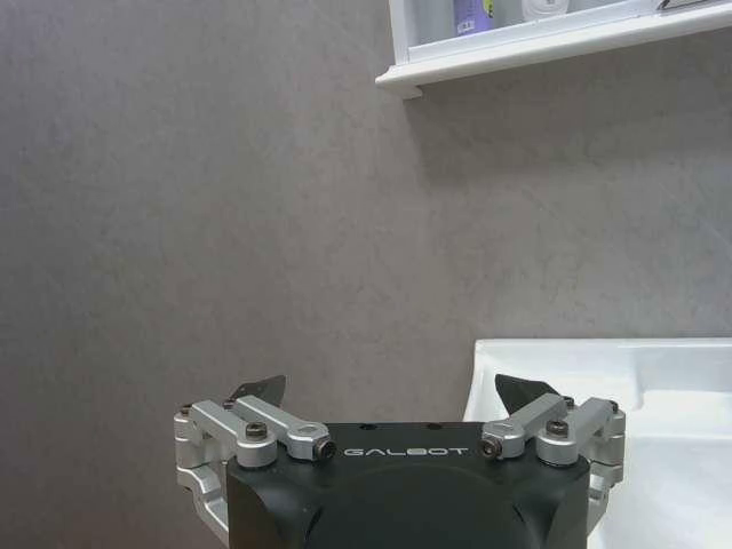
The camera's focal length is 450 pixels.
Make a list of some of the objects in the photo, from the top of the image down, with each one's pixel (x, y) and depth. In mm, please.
white wall shelf: [424, 50], 520 mm
white sink: [675, 492], 508 mm

